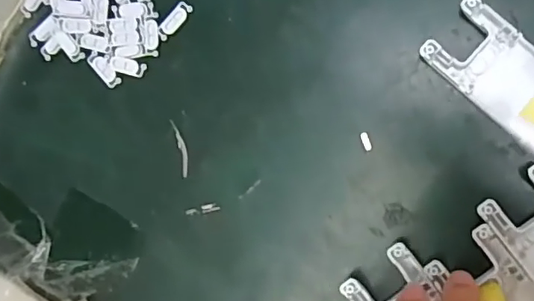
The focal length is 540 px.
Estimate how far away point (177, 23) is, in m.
0.295
